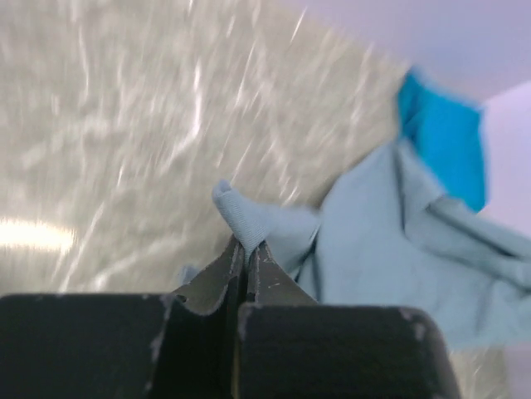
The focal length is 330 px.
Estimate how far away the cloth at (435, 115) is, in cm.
65.5
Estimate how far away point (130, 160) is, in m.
0.349
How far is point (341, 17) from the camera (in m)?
0.544
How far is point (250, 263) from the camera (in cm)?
11.0
